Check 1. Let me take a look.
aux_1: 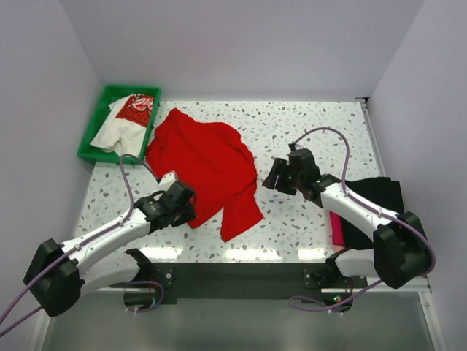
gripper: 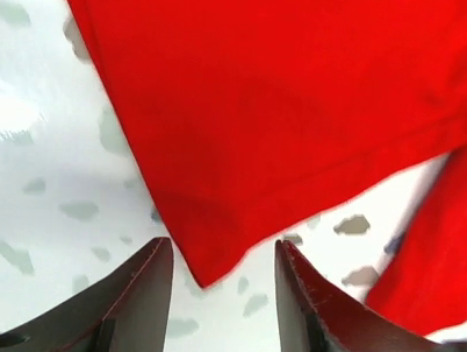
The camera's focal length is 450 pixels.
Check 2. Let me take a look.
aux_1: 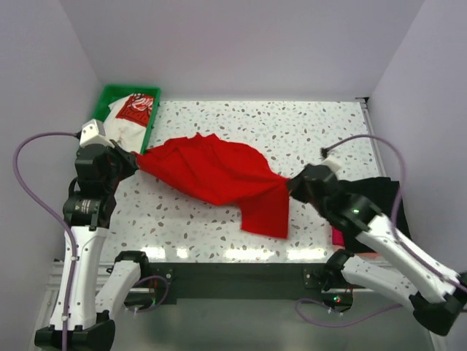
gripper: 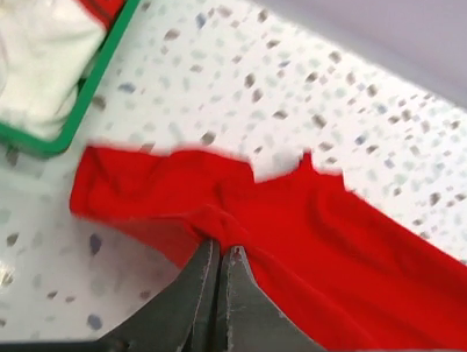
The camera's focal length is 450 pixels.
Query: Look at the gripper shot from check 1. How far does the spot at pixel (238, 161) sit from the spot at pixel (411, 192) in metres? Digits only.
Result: 0.091
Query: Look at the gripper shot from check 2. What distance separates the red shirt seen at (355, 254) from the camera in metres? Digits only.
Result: 0.476
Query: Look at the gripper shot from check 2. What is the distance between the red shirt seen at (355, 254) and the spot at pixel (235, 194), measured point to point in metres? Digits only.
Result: 0.143
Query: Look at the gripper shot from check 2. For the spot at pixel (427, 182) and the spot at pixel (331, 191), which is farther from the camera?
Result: spot at pixel (427, 182)
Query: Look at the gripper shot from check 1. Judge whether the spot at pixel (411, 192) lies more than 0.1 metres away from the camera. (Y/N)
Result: Y
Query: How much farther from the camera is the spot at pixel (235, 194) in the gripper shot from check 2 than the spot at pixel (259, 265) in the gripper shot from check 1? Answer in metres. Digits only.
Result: 0.266
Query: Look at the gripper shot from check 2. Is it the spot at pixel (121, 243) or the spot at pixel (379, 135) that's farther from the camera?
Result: spot at pixel (379, 135)
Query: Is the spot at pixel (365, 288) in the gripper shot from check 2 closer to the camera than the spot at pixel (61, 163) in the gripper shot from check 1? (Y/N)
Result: N
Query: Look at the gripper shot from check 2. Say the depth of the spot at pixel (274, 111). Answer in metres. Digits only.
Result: 0.602
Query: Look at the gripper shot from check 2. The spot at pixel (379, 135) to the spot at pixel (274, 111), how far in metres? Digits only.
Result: 0.177
